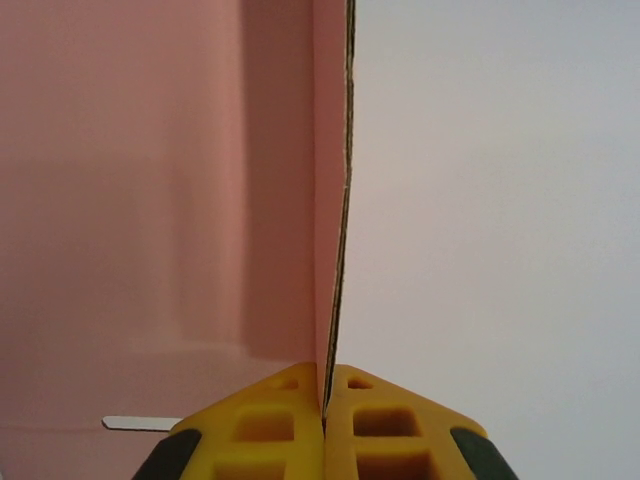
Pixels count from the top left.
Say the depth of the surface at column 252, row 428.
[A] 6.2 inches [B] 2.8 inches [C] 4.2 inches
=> [B] 2.8 inches
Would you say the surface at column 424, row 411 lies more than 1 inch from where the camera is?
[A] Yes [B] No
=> [A] Yes
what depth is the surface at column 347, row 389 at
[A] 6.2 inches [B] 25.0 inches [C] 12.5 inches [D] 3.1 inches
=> [D] 3.1 inches
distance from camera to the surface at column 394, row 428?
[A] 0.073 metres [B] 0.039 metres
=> [A] 0.073 metres
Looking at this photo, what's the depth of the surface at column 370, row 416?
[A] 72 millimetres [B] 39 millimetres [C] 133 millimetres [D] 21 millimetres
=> [A] 72 millimetres
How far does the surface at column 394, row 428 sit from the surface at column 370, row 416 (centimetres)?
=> 0.5 centimetres
